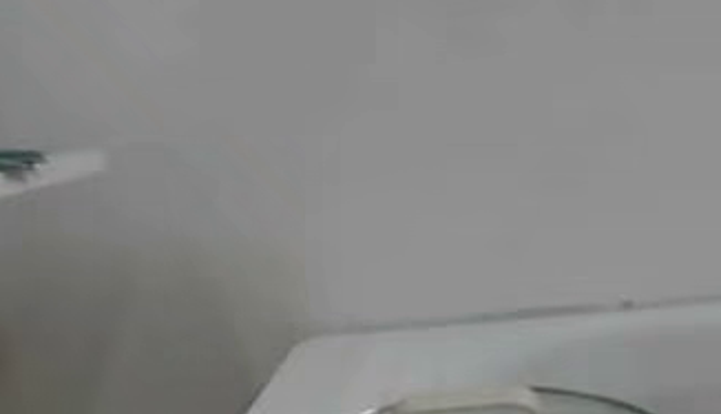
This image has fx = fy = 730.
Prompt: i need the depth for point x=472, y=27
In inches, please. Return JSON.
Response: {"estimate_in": 25.6}

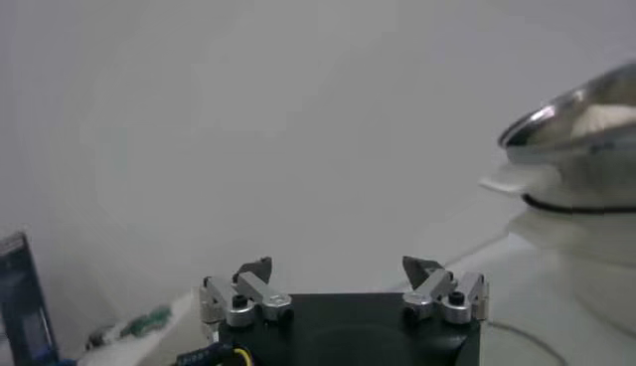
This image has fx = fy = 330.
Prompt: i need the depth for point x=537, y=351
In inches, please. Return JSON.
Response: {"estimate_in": 14.3}

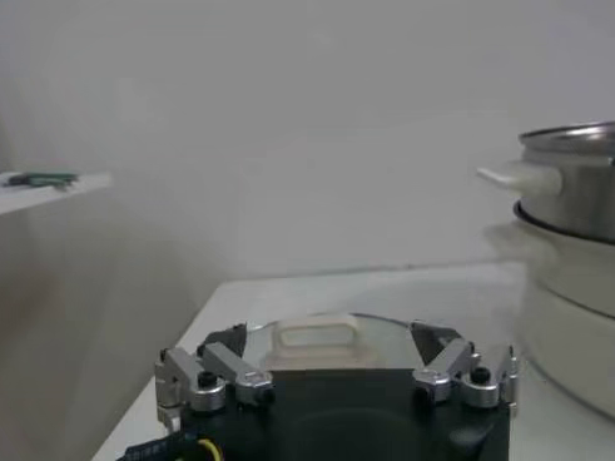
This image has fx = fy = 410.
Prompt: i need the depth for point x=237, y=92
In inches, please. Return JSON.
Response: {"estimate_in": 25.5}

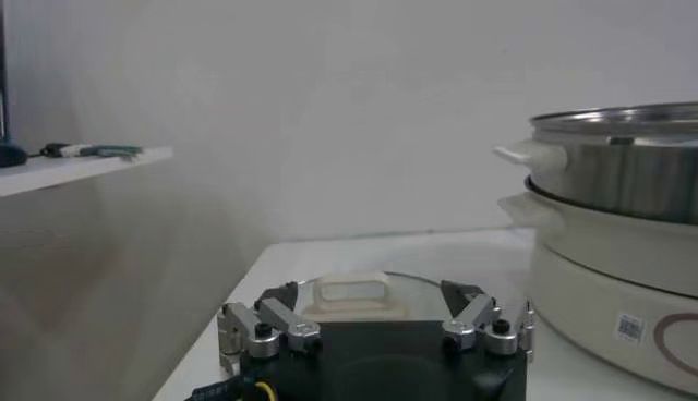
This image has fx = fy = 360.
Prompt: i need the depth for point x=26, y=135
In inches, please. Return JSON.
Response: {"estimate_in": 27.2}

